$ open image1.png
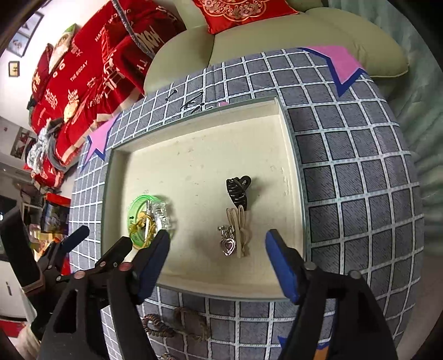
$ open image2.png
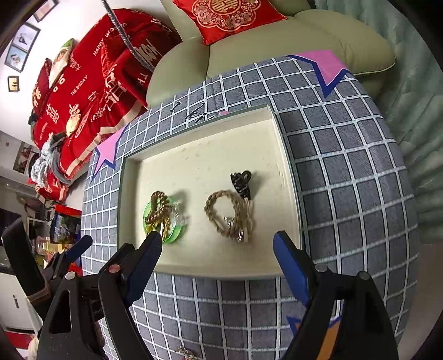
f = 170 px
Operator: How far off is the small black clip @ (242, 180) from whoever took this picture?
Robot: 0.203m
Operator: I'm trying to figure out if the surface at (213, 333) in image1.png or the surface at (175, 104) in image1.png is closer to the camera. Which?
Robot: the surface at (213, 333) in image1.png
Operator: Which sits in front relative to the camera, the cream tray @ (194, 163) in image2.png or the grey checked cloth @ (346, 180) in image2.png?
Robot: the grey checked cloth
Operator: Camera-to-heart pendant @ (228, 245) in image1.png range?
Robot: 0.177m
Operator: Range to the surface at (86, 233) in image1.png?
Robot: 0.198m
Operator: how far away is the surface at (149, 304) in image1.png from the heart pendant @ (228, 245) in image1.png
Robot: 0.165m
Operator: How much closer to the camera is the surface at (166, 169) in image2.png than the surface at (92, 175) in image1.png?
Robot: 0.062m
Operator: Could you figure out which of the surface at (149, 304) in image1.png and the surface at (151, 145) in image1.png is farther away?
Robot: the surface at (151, 145) in image1.png
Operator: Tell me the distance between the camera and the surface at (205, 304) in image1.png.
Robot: 0.173m
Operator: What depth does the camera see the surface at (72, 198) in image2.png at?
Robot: 1.668m
